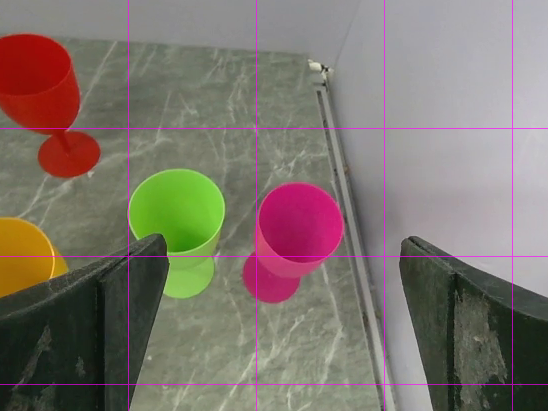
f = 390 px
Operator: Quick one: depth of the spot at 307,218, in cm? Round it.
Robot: Around 42 cm
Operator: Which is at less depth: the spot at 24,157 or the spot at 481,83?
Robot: The spot at 481,83
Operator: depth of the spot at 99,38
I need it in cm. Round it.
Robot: Around 64 cm
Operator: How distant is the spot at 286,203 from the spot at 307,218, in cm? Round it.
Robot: Around 3 cm
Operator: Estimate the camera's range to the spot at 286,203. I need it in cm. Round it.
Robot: Around 40 cm
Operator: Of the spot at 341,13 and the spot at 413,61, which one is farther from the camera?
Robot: The spot at 341,13
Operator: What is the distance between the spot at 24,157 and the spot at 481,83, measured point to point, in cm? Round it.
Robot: Around 55 cm
